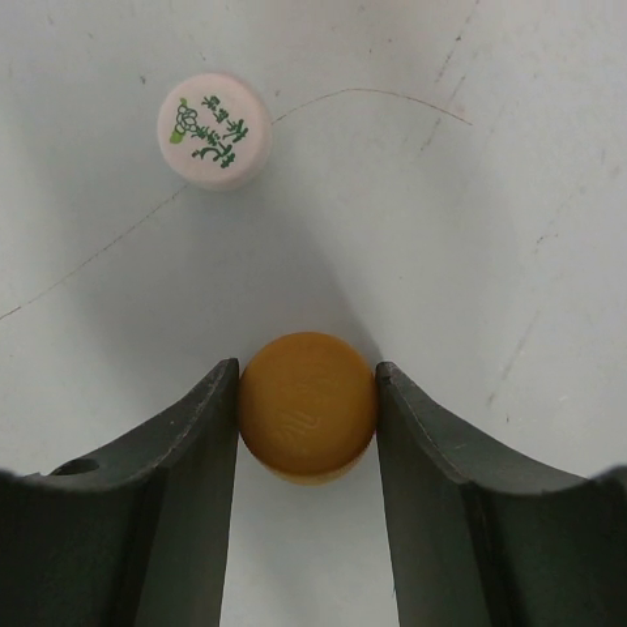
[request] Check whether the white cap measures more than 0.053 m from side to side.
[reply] no
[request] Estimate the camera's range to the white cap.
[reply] 0.137 m
